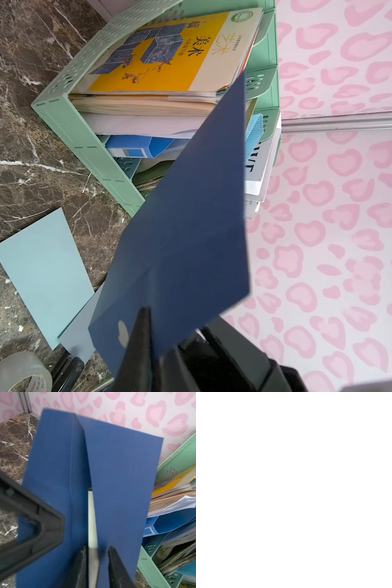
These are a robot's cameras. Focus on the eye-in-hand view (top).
[request] Compare the white folder seen at 258,180 with the green file rack seen at 63,112: which one is closer to the camera?
[reply] green file rack
[request] The spot at pixel 46,350 to the yellow book seen at 168,51, how far, in mm? Roughly is fine.
[reply] 509
[request] Report the point-to-point distance between the green file rack seen at 63,112 and the white folder seen at 258,180. Give it in mm. Roughly is fine.
[reply] 314
[request] is the camera less than 800 mm away from the spot at pixel 85,37
Return a boolean.
[reply] True
[request] Which of the spot at pixel 329,168 or the yellow book seen at 168,51 is the shorter distance from the camera?
[reply] yellow book seen at 168,51
[request] Identify the one closer to the camera: the spot at pixel 259,328 or the spot at pixel 141,68.
[reply] spot at pixel 141,68
